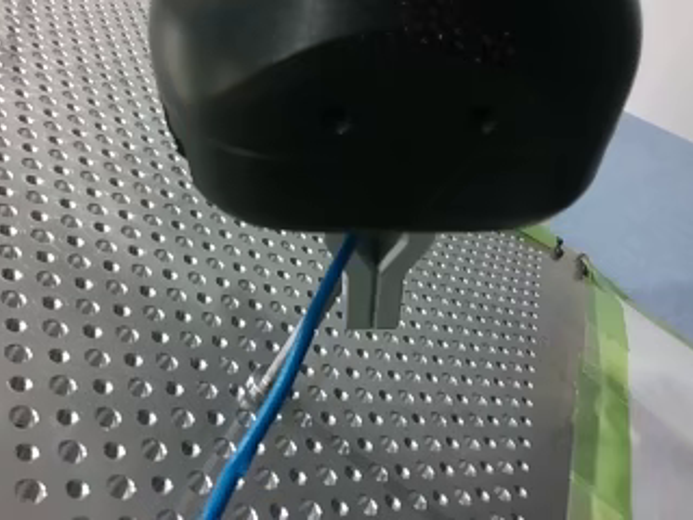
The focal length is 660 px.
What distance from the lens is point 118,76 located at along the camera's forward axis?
45.4 centimetres

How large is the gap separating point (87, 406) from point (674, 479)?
0.373 m

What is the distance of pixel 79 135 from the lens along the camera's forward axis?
0.374 m

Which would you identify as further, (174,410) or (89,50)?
(89,50)

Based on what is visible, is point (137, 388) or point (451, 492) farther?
point (451, 492)

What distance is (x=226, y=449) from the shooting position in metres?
0.251

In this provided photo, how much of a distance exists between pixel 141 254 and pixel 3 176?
0.246ft

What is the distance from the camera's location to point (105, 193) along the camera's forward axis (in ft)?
1.111

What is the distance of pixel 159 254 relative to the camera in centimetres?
32.6

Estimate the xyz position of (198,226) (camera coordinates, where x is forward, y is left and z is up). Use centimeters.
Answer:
(36.3, 8.2, 1.9)

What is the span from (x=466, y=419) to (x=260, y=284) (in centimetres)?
13.0

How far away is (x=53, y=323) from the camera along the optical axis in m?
0.255

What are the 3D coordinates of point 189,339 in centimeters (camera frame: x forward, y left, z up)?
(29.0, 7.0, -3.5)

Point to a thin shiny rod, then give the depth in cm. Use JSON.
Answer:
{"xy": [250, 399], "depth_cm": 27.7}

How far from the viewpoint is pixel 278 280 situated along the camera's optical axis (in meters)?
0.359

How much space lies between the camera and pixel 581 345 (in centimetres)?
50.8

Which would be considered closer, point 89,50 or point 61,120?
point 61,120

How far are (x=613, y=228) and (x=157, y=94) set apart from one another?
0.553 m
